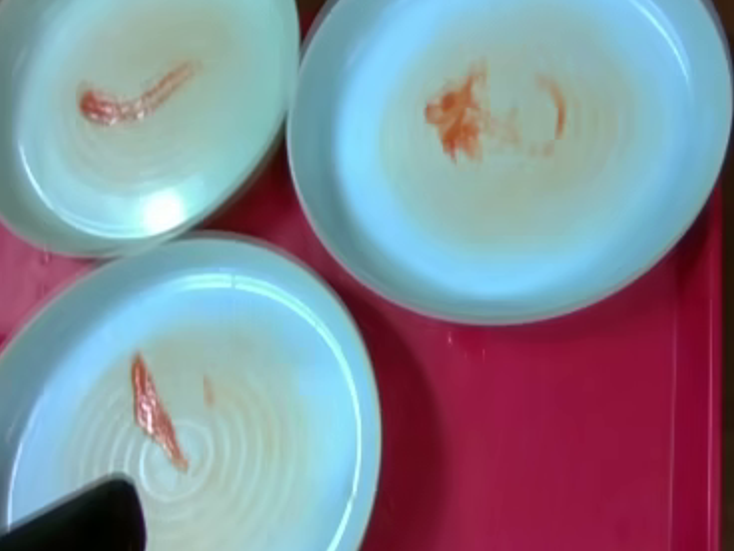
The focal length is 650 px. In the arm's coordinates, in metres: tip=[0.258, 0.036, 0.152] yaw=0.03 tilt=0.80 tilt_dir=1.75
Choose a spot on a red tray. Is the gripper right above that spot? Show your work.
Red tray: at (545, 522)
Spot straight below the gripper: (520, 513)
Error right in the picture ≈ 0.009 m
Error up in the picture ≈ -0.002 m
Picture right, in the arm's axes = (cos(yaw), sin(yaw)) = (cos(0.03), sin(0.03)) = (1.000, 0.030)
Picture up, in the arm's axes = (-sin(yaw), cos(yaw)) = (-0.030, 1.000)
Move = error right × picture right + error up × picture up = 0.009 × (1.000, 0.030) + (-0.002) × (-0.030, 1.000) = (0.009, -0.002) m
Goal = tip + move = (0.258, 0.036) + (0.009, -0.002) = (0.267, 0.034) m
Length of the move = √(0.009² + (-0.002)²) = 0.009 m
Lined up (within 0.02 m)? 0.009 < 0.02, so yes
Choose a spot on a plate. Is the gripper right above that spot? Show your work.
Plate: at (208, 308)
Spot straight below the gripper: (520, 513)
Error right in the picture ≈ -0.133 m
Error up in the picture ≈ 0.083 m
Picture right, in the arm's axes = (cos(yaw), sin(yaw)) = (cos(0.03), sin(0.03)) = (1.000, 0.030)
Picture up, in the arm's axes = (-sin(yaw), cos(yaw)) = (-0.030, 1.000)
Move = error right × picture right + error up × picture up = -0.133 × (1.000, 0.030) + 0.083 × (-0.030, 1.000) = (-0.135, 0.079) m
Goal = tip + move = (0.258, 0.036) + (-0.135, 0.079) = (0.123, 0.115) m
Length of the move = √((-0.135)² + 0.079²) = 0.156 m
Lined up (within 0.02 m)? 0.156 ≥ 0.02, so no
